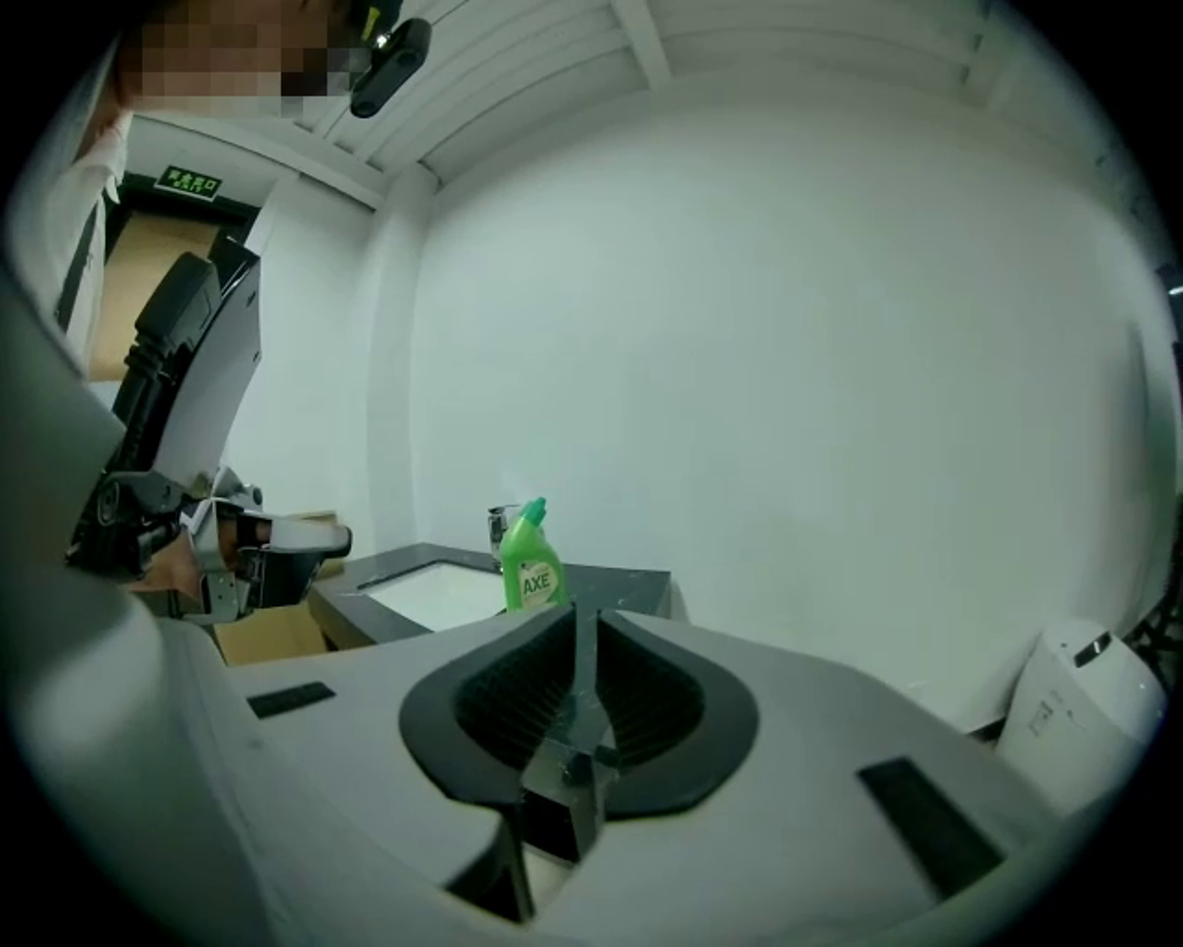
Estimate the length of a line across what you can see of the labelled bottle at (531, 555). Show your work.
True size ≈ 7.0 cm
Edge pixels: (502, 560), (555, 551)
Size in pixels = sqrt((555 - 502)^2 + (560 - 551)^2) = 54 px
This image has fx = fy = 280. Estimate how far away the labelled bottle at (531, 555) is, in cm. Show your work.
Distance = focal length * true size / size in pixels = 280 * 7.0 / 54 = 36.3 cm
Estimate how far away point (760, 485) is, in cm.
57.2
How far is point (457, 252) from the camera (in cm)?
93.0
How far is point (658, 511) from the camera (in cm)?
67.1
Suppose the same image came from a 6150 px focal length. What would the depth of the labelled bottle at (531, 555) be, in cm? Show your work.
Distance = focal length * true size / size in pixels = 6150 * 7.0 / 54 = 797.2 cm
